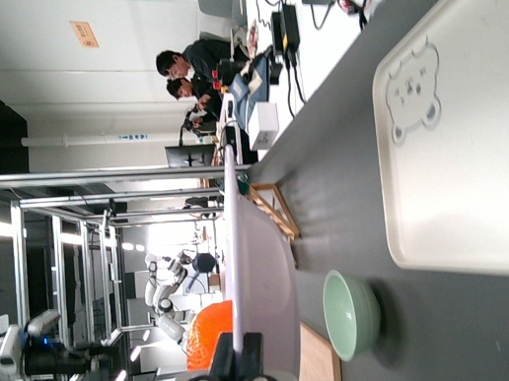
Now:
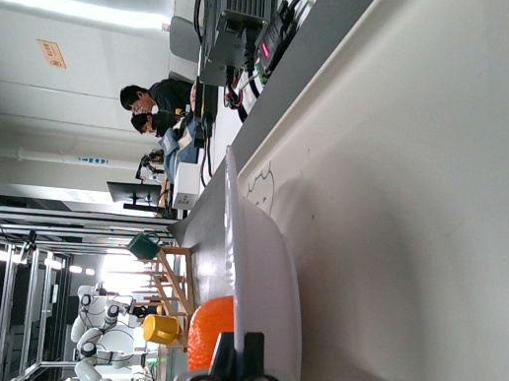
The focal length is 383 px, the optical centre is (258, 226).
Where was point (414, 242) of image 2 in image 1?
out of view
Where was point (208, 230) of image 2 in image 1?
[312, 149]
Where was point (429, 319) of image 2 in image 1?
out of view
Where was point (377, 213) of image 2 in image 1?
out of view
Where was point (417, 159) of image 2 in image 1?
out of view
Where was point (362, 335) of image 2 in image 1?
out of view
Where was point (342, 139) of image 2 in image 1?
out of view
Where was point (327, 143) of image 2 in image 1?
out of view
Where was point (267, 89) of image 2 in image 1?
out of view
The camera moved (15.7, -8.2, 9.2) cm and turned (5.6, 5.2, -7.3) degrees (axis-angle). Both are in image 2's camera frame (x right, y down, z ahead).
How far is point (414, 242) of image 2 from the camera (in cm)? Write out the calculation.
Match in image 1: out of view, so can't triangulate
Estimated depth ≈ 14.6 cm
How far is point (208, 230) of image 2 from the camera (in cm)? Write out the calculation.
Match in image 1: (312, 149)
Lens distortion: small
Corrected for the turn = (312, 149) rotated by (-5.6, -5.2, 7.3) degrees = (283, 193)
Parallax in x = 283 - 208 = 75 px
Pixels from centre = 283 - 258 = 25 px
Depth = (focal length · move right - pixels from centre · move ahead) / parallax = (383 · 15.7 - 25 · 9.2) / 75 = (6013.1 - 230) / 75 = 5783.1 / 75 = 77.1 cm
